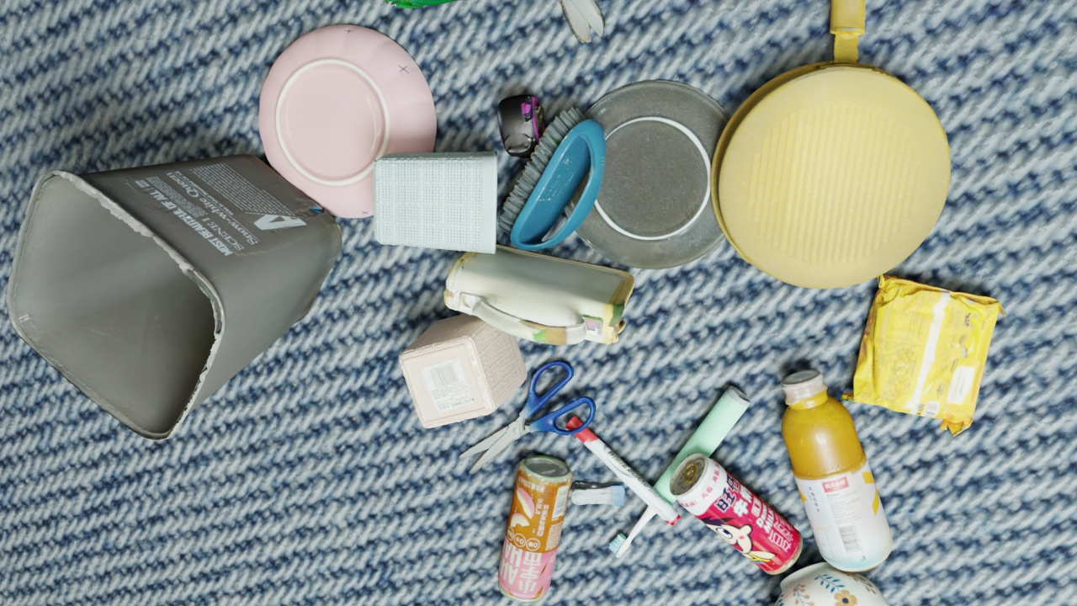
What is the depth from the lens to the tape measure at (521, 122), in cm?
72.4
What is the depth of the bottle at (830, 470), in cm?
72.6
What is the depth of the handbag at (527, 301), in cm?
69.8
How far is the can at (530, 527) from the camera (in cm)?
81.3
